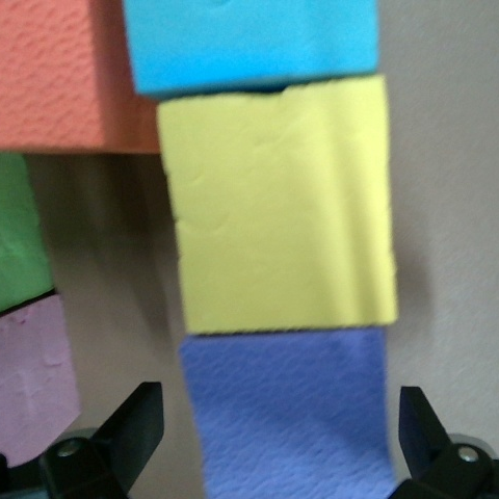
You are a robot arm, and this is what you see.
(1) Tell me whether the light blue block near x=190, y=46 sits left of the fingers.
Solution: Yep.
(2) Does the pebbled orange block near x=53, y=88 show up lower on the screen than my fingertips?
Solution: Nope.
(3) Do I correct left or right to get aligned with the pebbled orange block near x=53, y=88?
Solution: Left for the pebbled orange block near x=53, y=88.
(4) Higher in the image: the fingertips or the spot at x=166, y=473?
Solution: The fingertips are higher in the image.
